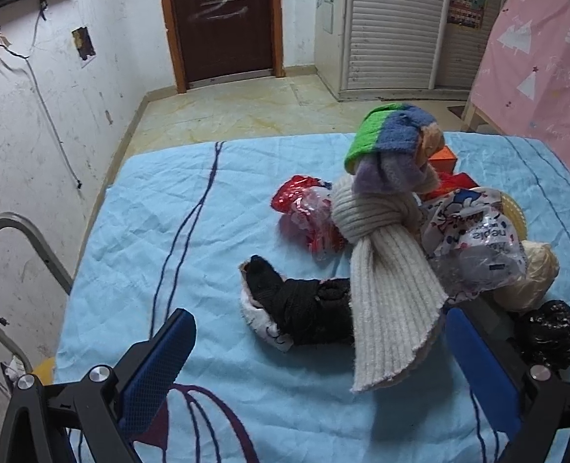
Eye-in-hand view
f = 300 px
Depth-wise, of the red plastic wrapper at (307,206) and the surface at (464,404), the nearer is the surface at (464,404).
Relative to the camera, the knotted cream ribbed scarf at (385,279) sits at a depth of 0.153 m.
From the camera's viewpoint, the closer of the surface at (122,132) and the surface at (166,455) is the surface at (166,455).
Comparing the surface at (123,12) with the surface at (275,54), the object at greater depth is the surface at (275,54).
